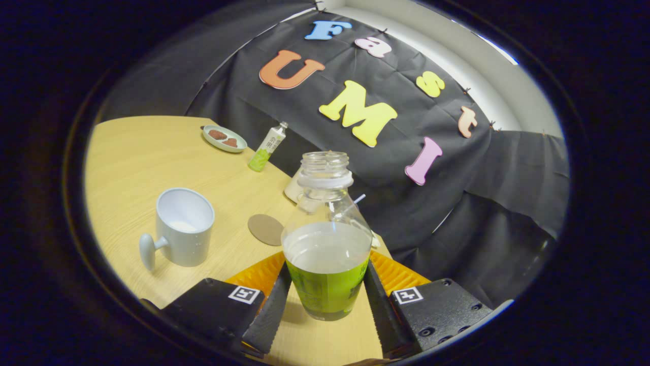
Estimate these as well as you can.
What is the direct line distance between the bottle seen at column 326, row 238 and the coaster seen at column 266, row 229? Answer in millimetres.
About 290 millimetres.

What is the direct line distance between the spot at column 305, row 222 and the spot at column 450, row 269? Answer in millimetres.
About 1090 millimetres.

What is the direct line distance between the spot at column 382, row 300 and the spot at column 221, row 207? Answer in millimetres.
About 347 millimetres.

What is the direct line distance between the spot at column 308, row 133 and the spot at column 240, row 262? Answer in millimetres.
About 667 millimetres.

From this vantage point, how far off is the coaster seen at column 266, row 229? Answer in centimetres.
About 33.3 centimetres.

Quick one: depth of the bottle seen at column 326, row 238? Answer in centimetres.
About 9.0 centimetres.

